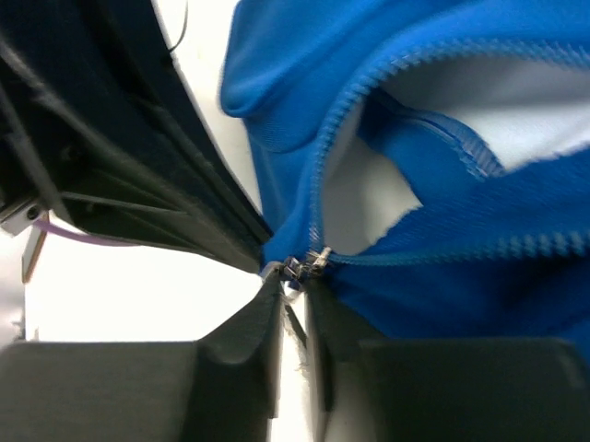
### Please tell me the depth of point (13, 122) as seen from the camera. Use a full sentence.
In this image, the depth of point (13, 122) is roughly 11.0 centimetres.

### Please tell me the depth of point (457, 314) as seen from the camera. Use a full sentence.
In this image, the depth of point (457, 314) is roughly 12.0 centimetres.

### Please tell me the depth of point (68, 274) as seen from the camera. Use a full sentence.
In this image, the depth of point (68, 274) is roughly 52.3 centimetres.

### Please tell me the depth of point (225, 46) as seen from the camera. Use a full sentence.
In this image, the depth of point (225, 46) is roughly 27.9 centimetres.

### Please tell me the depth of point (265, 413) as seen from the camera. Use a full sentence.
In this image, the depth of point (265, 413) is roughly 7.6 centimetres.

